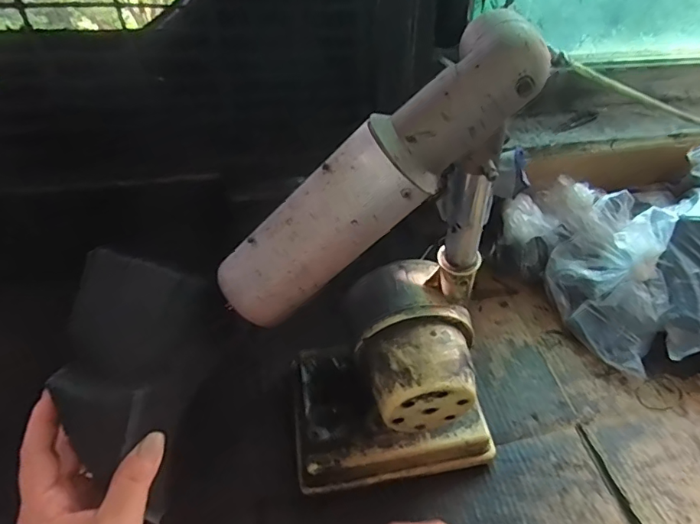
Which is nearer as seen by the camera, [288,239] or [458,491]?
[288,239]

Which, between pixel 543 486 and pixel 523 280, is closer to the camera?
pixel 543 486

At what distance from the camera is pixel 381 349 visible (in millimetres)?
476

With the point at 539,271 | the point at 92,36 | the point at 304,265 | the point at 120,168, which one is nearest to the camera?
the point at 304,265

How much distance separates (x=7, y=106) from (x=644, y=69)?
91.8 cm

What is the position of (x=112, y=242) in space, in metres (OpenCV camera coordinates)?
(-0.292, -0.024, 0.654)

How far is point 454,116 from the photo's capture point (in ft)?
0.969

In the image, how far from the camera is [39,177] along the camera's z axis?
23.98 inches

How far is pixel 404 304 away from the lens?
0.472m

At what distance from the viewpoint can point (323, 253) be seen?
343mm

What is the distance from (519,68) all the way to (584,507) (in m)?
0.488

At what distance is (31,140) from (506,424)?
63.7 cm

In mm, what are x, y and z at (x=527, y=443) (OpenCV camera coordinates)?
(215, 218, 588)

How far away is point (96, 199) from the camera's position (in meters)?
0.635

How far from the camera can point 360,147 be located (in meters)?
0.316

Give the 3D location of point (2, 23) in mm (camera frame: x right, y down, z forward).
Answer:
(-333, -231, 518)

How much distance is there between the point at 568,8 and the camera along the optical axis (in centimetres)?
70.8

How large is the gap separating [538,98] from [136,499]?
2.495ft

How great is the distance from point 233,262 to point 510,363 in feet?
1.438

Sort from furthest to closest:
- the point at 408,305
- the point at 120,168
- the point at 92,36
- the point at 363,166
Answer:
1. the point at 120,168
2. the point at 92,36
3. the point at 408,305
4. the point at 363,166

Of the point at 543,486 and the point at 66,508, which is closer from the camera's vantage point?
the point at 66,508

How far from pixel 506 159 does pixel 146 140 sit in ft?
1.427

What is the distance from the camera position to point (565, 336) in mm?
688
